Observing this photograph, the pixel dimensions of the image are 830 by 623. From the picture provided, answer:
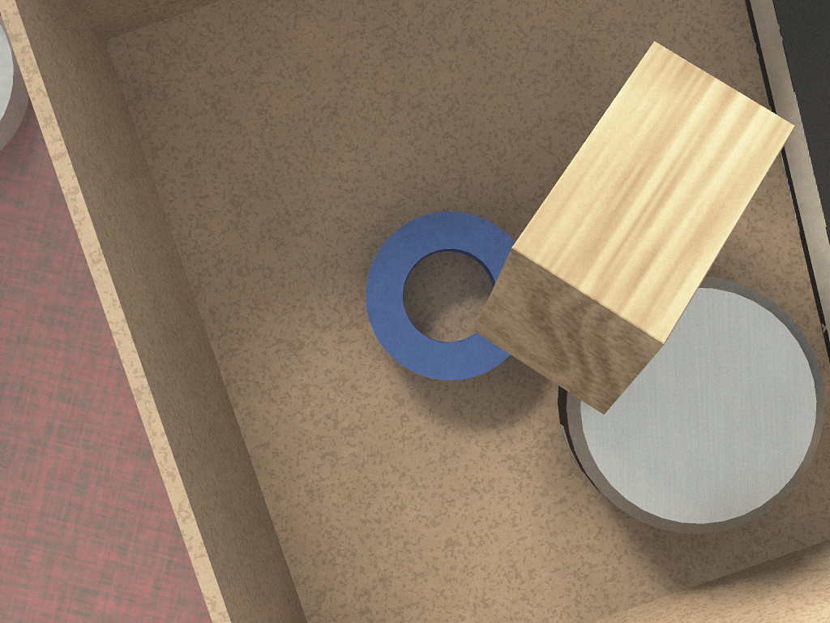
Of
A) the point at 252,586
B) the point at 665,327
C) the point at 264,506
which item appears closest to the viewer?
the point at 665,327

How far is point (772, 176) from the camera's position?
17.63 inches

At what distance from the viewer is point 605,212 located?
0.35 meters

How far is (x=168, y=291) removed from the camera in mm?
403

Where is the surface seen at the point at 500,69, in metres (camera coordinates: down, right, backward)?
(-0.086, 0.030, -0.448)

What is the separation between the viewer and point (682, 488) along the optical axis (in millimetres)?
413

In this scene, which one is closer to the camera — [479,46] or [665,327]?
[665,327]

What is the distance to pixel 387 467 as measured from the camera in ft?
1.47

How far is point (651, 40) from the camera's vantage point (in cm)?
44.8

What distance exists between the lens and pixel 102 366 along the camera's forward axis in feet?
1.48

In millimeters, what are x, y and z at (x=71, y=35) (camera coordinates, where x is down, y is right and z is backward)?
(-85, -106, -391)

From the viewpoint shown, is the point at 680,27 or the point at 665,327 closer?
the point at 665,327

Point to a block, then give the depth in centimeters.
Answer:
(631, 228), 34.9 centimeters

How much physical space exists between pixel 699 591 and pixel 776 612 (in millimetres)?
50

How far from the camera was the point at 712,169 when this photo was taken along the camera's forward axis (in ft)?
1.18

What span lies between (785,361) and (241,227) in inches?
7.52

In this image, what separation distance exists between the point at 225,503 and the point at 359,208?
123mm

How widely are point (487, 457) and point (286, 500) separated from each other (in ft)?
0.24
